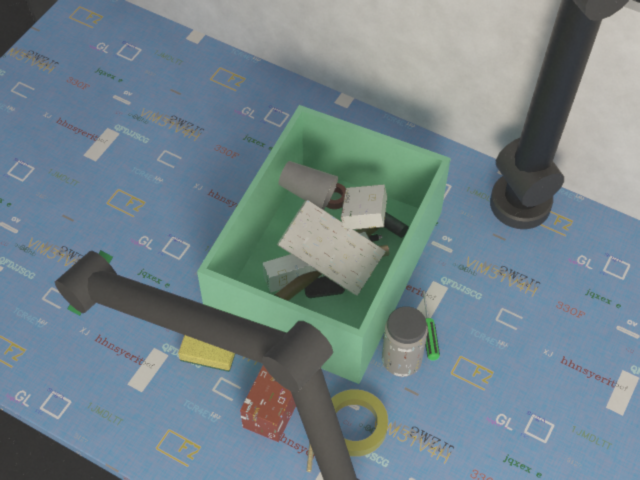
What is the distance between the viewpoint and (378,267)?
6.360 feet

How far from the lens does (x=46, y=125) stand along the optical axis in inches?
83.82

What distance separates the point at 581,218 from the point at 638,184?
13.0 centimetres

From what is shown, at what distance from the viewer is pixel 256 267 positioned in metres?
1.938

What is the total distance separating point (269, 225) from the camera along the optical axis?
199.0cm

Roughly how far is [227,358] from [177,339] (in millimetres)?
111

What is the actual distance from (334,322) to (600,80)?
0.620 metres

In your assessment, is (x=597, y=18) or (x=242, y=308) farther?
(x=242, y=308)

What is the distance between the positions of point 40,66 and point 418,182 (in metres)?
0.865

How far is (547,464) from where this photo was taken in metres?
1.730

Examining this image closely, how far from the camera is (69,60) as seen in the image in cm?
222.8

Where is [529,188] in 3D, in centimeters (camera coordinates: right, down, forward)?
(37.7, -9.3, 187.6)

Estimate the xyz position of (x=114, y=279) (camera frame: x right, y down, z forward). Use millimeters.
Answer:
(-271, 52, 1373)

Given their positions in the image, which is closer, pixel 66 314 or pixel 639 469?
pixel 639 469

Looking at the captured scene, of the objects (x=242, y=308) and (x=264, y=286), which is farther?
(x=264, y=286)

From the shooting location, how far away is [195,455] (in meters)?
1.737

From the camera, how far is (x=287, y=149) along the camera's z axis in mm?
1930
